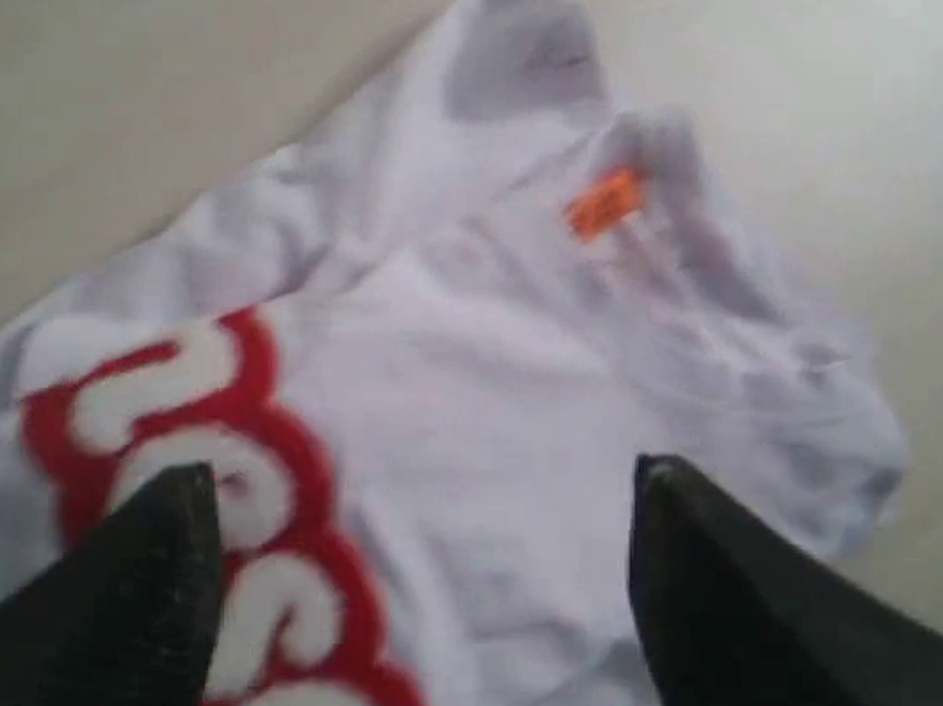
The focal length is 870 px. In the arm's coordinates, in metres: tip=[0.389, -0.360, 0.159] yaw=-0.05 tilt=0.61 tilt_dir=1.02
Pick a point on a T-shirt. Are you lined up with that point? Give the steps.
T-shirt: at (424, 436)
Where the gripper would land, going straight down: (245, 474)
Gap right in the picture ≈ 0.052 m
Gap up in the picture ≈ 0.013 m
Picture right, in the arm's axes = (cos(yaw), sin(yaw)) = (cos(-0.05), sin(-0.05)) = (0.999, -0.050)
Picture up, in the arm's axes = (-sin(yaw), cos(yaw)) = (0.050, 0.999)
Move = gap right · picture right + gap up · picture up = 0.052 · (0.999, -0.050) + 0.013 · (0.050, 0.999) = (0.053, 0.010) m
Goal = tip + move = (0.389, -0.360) + (0.053, 0.010) = (0.442, -0.350) m
Distance to move = √(0.053² + 0.010²) = 0.054 m
Lined up (within 0.02 m)? 0.054 ≥ 0.02, so no
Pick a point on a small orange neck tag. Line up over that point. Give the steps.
Small orange neck tag: at (614, 196)
Where the gripper would land, going straight down: (245, 474)
Gap right in the picture ≈ 0.138 m
Gap up in the picture ≈ 0.106 m
Picture right, in the arm's axes = (cos(yaw), sin(yaw)) = (cos(-0.05), sin(-0.05)) = (0.999, -0.050)
Picture up, in the arm's axes = (-sin(yaw), cos(yaw)) = (0.050, 0.999)
Move = gap right · picture right + gap up · picture up = 0.138 · (0.999, -0.050) + 0.106 · (0.050, 0.999) = (0.143, 0.099) m
Goal = tip + move = (0.389, -0.360) + (0.143, 0.099) = (0.532, -0.261) m
Distance to move = √(0.143² + 0.099²) = 0.174 m
Lined up before moving (within 0.02 m)? 0.174 ≥ 0.02, so no
